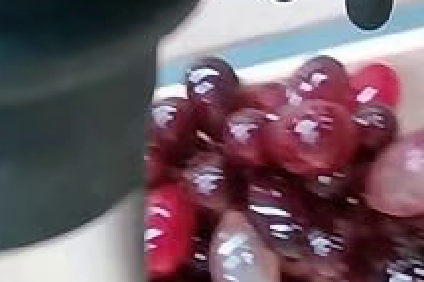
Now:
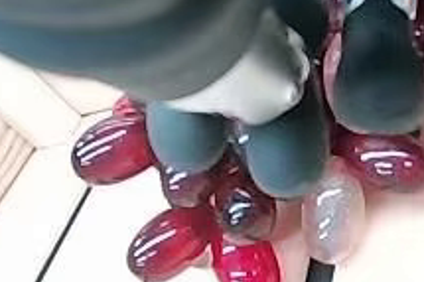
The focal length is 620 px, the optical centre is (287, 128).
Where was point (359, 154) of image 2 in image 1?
out of view
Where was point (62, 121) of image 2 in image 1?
out of view
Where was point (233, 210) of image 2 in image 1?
out of view
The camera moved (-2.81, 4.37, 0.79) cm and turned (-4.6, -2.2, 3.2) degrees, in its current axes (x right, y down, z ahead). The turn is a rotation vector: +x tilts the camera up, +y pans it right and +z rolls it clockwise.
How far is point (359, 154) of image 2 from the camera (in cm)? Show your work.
Same point in image 1: out of view, so can't triangulate
Estimated depth ≈ 20.5 cm
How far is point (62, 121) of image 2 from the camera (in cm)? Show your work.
Same point in image 1: out of view, so can't triangulate
Estimated depth ≈ 36.4 cm
